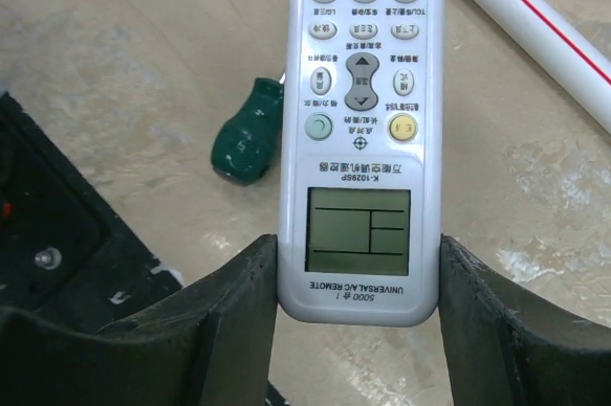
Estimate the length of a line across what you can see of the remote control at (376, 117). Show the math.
Real span ≈ 4.7 cm
Opposite edges: (284, 115), (441, 119)
Span in the image = √((441 - 284)² + (119 - 115)²) = 157 px
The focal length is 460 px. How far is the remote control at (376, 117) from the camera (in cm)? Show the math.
Depth = focal length × real span / span in the image = 460 × 4.7 / 157 = 13.8 cm
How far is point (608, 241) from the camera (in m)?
0.237
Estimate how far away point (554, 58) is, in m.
0.236
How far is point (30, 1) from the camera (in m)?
0.310
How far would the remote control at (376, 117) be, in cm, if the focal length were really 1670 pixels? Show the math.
Depth = focal length × real span / span in the image = 1670 × 4.7 / 157 = 50.0 cm
